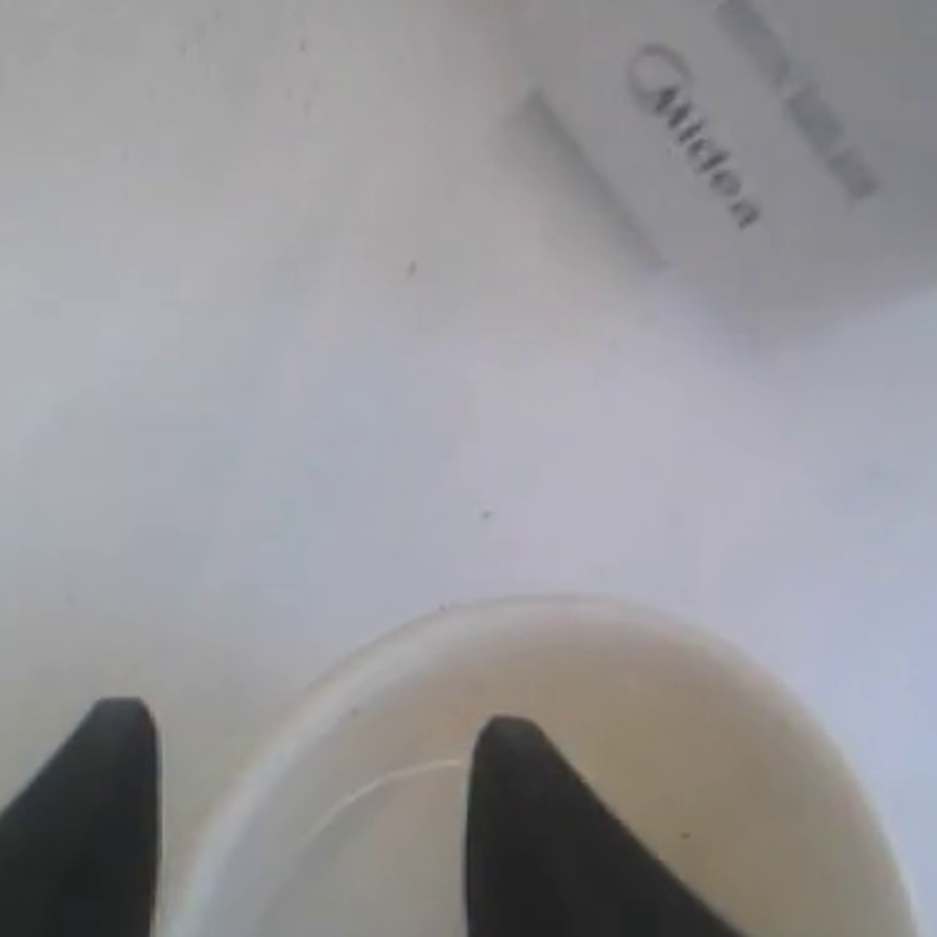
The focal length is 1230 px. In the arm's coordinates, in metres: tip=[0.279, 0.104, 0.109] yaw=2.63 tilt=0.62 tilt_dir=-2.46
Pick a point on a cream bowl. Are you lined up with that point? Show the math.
Cream bowl: at (668, 805)
Going straight down, the gripper lands at: (180, 838)
Error right in the image ≈ 0.087 m
Error up in the image ≈ 0.007 m
Image right, in the arm's axes = (cos(yaw), sin(yaw)) = (cos(2.63), sin(2.63)) = (-0.872, 0.490)
Image up, in the arm's axes = (-sin(yaw), cos(yaw)) = (-0.490, -0.872)
Move = error right × image right + error up × image up = 0.087 × (-0.872, 0.490) + 0.007 × (-0.490, -0.872) = (-0.079, 0.037) m
New position = tip + move = (0.279, 0.104) + (-0.079, 0.037) = (0.200, 0.141) m
Length of the move = √((-0.079)² + 0.037²) = 0.087 m
Lined up (within 0.02 m)? 0.087 ≥ 0.02, so no
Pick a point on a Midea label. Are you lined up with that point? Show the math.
Midea label: at (695, 136)
Going straight down, the gripper lands at: (180, 838)
Error right in the image ≈ 0.080 m
Error up in the image ≈ 0.124 m
Image right, in the arm's axes = (cos(yaw), sin(yaw)) = (cos(2.63), sin(2.63)) = (-0.872, 0.490)
Image up, in the arm's axes = (-sin(yaw), cos(yaw)) = (-0.490, -0.872)
Move = error right × image right + error up × image up = 0.080 × (-0.872, 0.490) + 0.124 × (-0.490, -0.872) = (-0.131, -0.069) m
New position = tip + move = (0.279, 0.104) + (-0.131, -0.069) = (0.148, 0.035) m
Length of the move = √((-0.131)² + (-0.069)²) = 0.148 m
Lined up (within 0.02 m)? 0.148 ≥ 0.02, so no
